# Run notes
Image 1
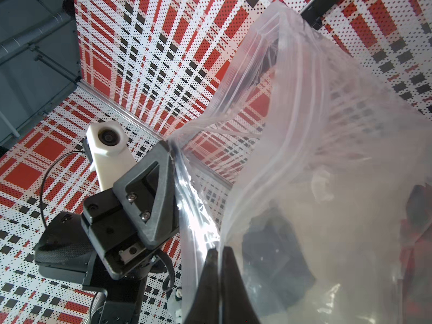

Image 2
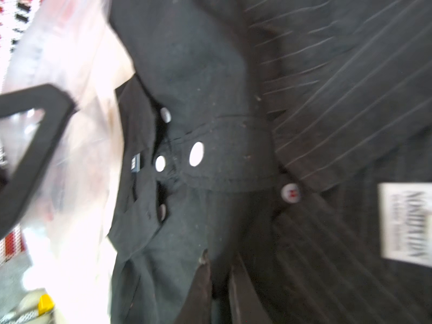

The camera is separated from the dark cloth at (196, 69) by 10.1 centimeters.
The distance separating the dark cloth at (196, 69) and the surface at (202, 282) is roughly 9.7 centimeters.
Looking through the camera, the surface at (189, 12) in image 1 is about 43.5 centimeters away.
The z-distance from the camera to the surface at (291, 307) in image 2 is 10.3 centimeters.
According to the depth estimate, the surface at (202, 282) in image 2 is 7.1 centimeters from the camera.
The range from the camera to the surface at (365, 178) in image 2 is 9.0 centimeters.
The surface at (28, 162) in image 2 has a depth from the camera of 10.9 centimeters.
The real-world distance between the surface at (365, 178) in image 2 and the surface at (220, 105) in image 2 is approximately 7.9 centimeters.
